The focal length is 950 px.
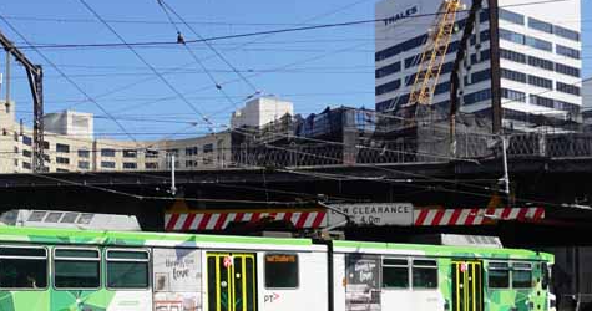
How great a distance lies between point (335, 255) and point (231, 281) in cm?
348

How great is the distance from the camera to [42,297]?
18.7 metres

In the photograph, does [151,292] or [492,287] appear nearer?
[151,292]

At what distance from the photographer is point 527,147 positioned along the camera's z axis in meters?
33.4

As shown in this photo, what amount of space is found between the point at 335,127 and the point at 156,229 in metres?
27.0

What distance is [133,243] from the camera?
20.3m

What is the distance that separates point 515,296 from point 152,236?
43.4ft

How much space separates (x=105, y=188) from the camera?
33.7 meters

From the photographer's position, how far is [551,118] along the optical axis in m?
73.1

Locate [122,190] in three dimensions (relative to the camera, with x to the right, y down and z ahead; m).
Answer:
(-6.36, 1.31, 34.63)

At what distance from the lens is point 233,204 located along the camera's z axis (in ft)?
119

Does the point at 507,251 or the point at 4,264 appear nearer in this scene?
the point at 4,264

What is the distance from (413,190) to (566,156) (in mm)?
5745

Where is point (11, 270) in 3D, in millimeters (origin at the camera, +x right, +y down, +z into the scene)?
(-5558, 2260, 18318)

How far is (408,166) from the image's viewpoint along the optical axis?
33.7m

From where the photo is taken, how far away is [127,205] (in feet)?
116

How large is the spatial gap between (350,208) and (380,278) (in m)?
6.63

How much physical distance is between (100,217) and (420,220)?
16689 mm

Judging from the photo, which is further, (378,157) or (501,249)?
(378,157)

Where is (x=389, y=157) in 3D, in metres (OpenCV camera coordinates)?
(4.59, 0.09, 47.28)

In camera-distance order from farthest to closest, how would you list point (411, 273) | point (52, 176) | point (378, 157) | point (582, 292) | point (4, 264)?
point (582, 292), point (378, 157), point (52, 176), point (411, 273), point (4, 264)

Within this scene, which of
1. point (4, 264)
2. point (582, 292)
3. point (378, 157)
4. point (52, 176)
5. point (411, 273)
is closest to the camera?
point (4, 264)

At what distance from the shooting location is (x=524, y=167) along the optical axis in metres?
33.1
